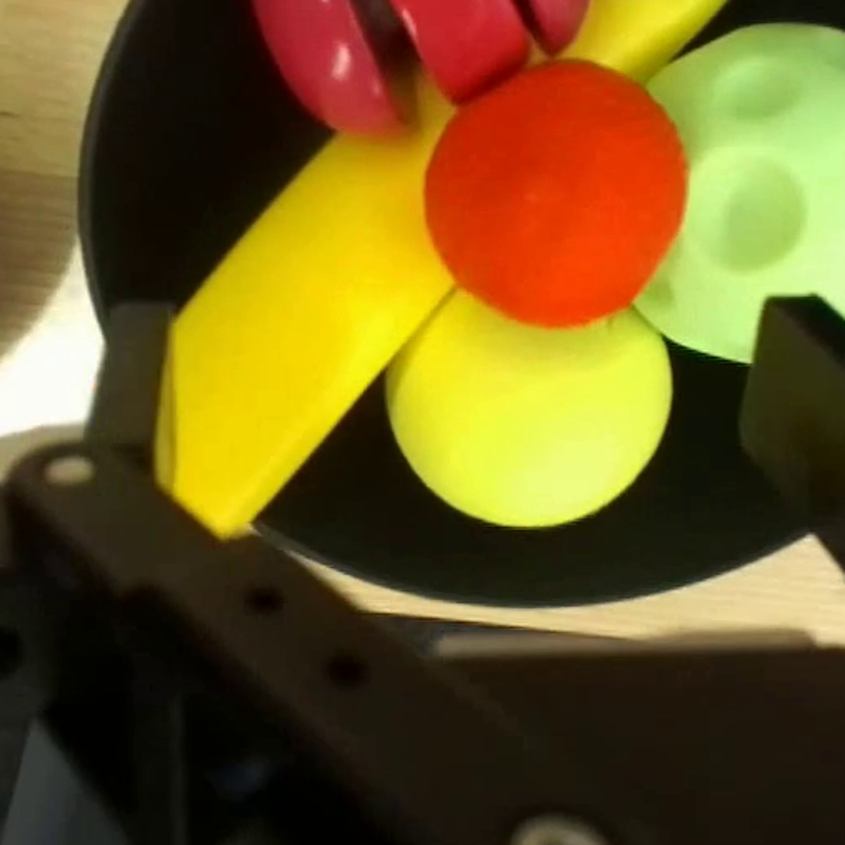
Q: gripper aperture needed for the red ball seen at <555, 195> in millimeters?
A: 44 mm
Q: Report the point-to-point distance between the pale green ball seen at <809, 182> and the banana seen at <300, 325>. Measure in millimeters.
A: 95 mm
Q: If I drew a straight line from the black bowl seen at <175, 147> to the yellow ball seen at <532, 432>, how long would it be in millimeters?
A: 94 mm
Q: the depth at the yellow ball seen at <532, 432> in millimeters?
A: 254 mm
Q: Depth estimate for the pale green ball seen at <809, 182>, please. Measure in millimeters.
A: 218 mm
